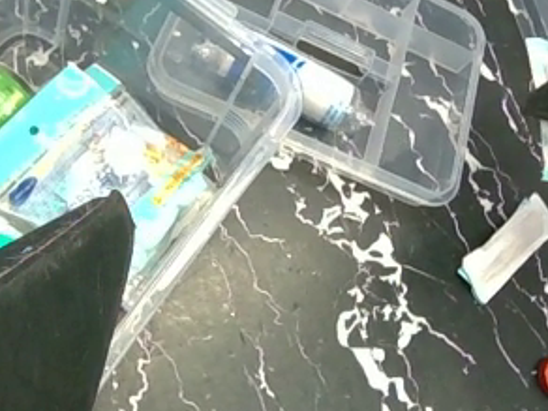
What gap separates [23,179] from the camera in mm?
368

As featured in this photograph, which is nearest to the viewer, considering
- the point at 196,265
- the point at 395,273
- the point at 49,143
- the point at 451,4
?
the point at 49,143

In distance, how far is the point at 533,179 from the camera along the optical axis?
1.667ft

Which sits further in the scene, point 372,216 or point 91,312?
point 372,216

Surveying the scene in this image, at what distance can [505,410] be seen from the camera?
0.444 meters

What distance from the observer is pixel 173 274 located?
30.6 cm

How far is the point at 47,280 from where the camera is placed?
11.5cm

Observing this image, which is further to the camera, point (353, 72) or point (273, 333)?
point (353, 72)

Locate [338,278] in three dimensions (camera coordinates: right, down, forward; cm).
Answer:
(3.9, 4.3, 43.9)

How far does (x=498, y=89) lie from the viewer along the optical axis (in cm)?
52.6

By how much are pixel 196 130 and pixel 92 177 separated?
0.080m

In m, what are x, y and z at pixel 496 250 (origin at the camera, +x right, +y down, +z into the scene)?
(0.144, 0.029, 0.470)

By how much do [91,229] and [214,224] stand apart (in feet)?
0.586

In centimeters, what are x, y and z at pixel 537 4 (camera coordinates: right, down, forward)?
(21.4, -16.2, 56.7)

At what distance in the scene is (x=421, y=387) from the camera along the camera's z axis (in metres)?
0.433

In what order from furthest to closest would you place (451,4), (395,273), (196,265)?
(451,4)
(395,273)
(196,265)

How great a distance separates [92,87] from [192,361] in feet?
0.498

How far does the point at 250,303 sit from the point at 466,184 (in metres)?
0.172

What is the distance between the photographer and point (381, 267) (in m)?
0.450

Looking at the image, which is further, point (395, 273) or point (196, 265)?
point (395, 273)

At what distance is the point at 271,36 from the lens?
45.1 cm

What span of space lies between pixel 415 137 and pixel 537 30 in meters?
0.163

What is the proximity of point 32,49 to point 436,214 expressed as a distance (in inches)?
10.45
